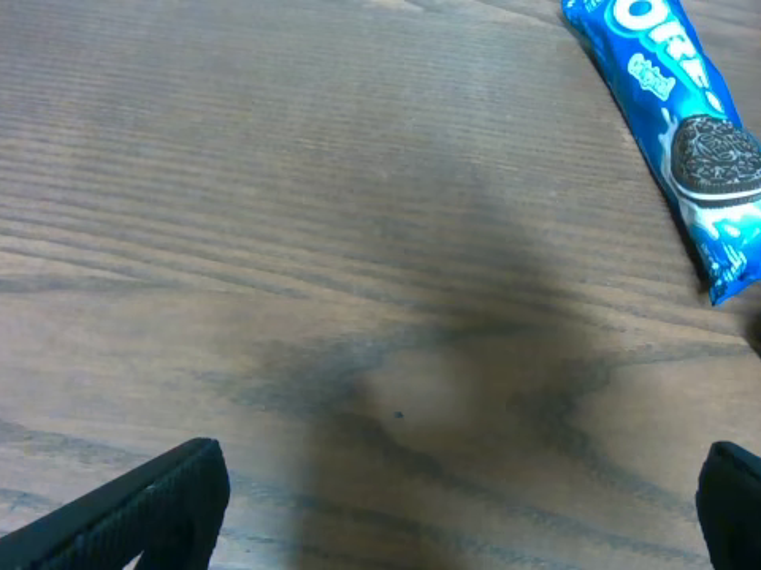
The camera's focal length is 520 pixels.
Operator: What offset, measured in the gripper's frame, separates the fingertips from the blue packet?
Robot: 11.6 cm to the right, 0.5 cm up, 11.6 cm forward.
